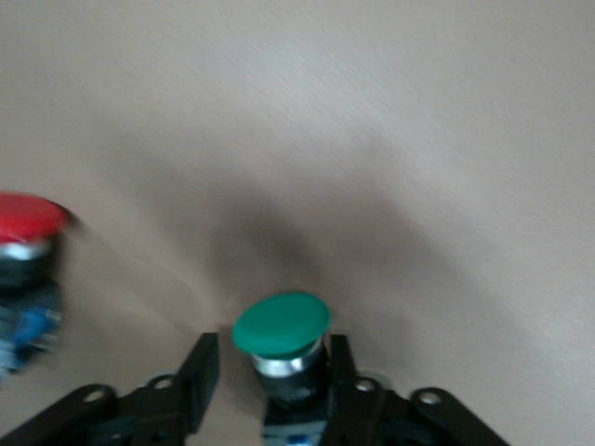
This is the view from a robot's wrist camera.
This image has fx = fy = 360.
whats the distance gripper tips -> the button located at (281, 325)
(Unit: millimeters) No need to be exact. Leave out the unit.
31
